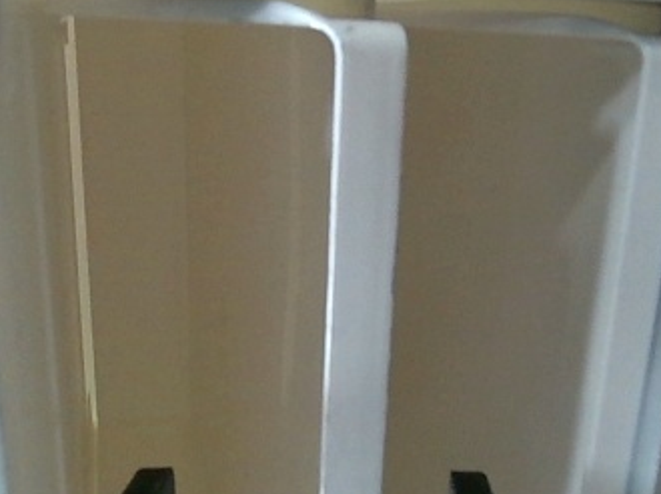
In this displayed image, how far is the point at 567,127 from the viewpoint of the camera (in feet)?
0.601

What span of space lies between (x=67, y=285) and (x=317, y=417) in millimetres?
58

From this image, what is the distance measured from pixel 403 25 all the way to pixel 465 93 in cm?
8.8

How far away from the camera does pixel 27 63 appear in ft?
0.432

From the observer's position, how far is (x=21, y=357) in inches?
5.24

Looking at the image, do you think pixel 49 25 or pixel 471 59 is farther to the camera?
pixel 471 59

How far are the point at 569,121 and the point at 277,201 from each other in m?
0.084

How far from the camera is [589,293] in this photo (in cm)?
18.2

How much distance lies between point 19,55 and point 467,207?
5.70 inches

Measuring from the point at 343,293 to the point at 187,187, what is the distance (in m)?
0.296

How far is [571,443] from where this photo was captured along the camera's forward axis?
0.628ft

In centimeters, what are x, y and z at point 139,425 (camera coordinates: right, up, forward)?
(-11.0, -10.3, 45.1)

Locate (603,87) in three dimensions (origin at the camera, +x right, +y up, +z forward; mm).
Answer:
(60, 35, 166)

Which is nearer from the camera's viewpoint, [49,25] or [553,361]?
[49,25]

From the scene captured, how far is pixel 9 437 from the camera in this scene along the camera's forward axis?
128 millimetres

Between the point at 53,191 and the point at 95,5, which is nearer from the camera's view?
the point at 95,5

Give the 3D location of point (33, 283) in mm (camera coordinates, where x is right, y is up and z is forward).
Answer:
(-52, -6, 137)

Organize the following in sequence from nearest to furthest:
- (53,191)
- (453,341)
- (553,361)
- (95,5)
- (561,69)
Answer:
(95,5) < (53,191) < (561,69) < (553,361) < (453,341)

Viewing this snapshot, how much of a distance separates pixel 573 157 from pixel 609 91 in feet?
0.070

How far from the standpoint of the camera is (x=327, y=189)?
0.136 m

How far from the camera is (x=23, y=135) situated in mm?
131

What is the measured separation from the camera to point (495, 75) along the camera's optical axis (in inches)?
8.19

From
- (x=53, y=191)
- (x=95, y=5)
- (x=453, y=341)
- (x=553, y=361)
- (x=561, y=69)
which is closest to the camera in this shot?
(x=95, y=5)
